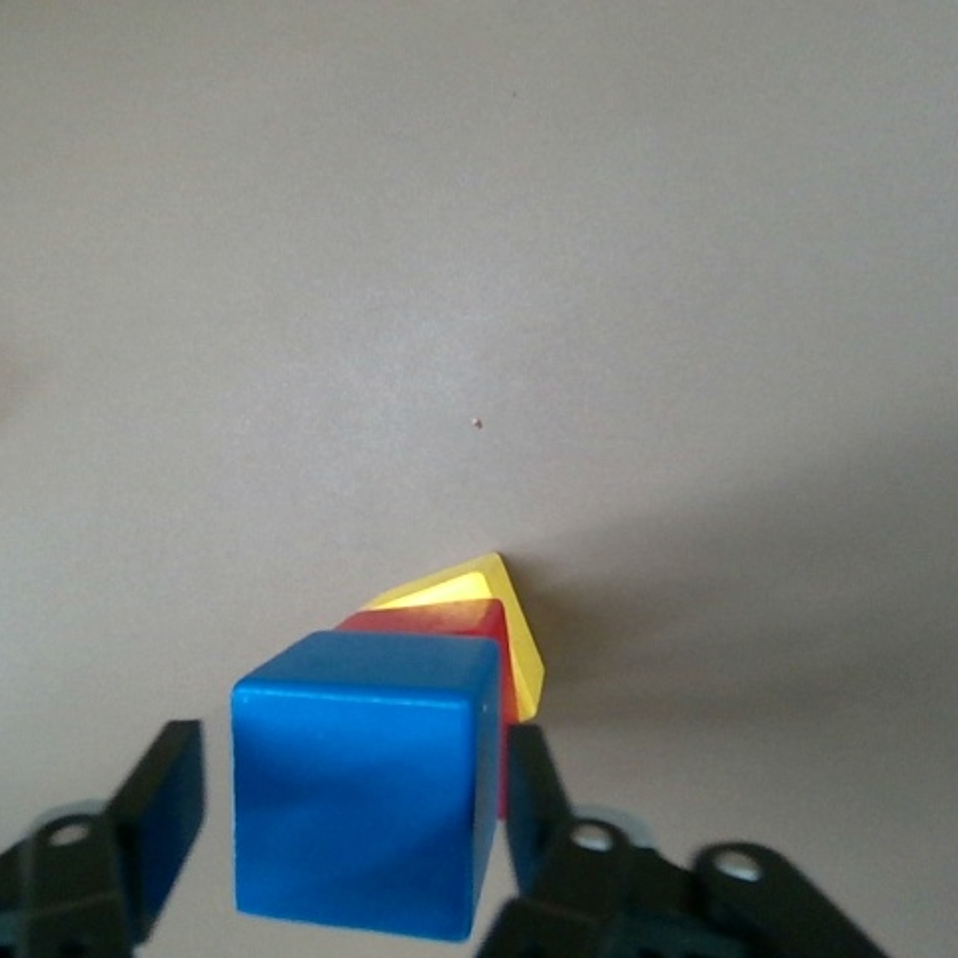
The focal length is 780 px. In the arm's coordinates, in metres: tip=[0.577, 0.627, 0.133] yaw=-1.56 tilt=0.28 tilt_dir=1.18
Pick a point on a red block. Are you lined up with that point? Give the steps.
Red block: pixel (444, 623)
Where the gripper would land: (359, 763)
Error right in the image ~ 0.007 m
Error up in the image ~ 0.020 m
Image right, in the arm's axes = (cos(yaw), sin(yaw)) = (cos(-1.56), sin(-1.56)) = (0.011, -1.000)
Image up, in the arm's axes = (-sin(yaw), cos(yaw)) = (1.000, 0.011)
Move = error right * image right + error up * image up = 0.007 * (0.011, -1.000) + 0.020 * (1.000, 0.011) = (0.020, -0.007) m
Goal = tip + move = (0.577, 0.627) + (0.020, -0.007) = (0.597, 0.620) m
Length of the move = sqrt(0.020**2 + (-0.007)**2) = 0.021 m
Lined up (within 0.02 m)? 0.021 >= 0.02, so no
